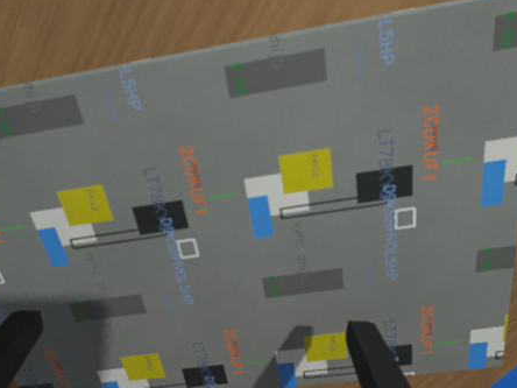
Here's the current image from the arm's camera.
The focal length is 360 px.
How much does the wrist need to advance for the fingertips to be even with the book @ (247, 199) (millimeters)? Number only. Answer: 21
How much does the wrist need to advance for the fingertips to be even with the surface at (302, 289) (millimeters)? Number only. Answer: 21
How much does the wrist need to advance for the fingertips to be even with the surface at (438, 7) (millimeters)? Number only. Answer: 21
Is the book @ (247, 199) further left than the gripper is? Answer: no
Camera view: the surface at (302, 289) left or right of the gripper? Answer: right
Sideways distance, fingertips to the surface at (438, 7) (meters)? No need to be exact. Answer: right 0.06
